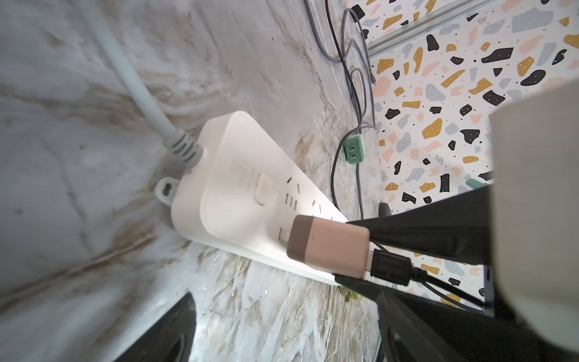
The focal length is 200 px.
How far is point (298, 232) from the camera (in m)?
0.12
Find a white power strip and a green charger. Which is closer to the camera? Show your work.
White power strip: pixel (242, 195), depth ≈ 11.2 cm
Green charger: pixel (352, 144), depth ≈ 34.7 cm
Comparison: 11.2 < 34.7
Closer to the camera: white power strip
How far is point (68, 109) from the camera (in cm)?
8.3
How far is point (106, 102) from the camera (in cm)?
9.3
